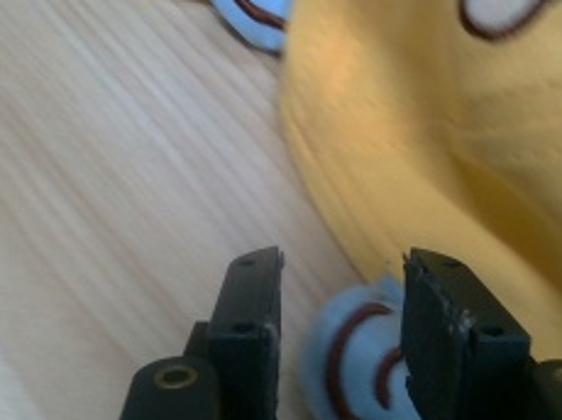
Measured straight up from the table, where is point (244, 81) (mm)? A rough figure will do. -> It's 0 mm up.
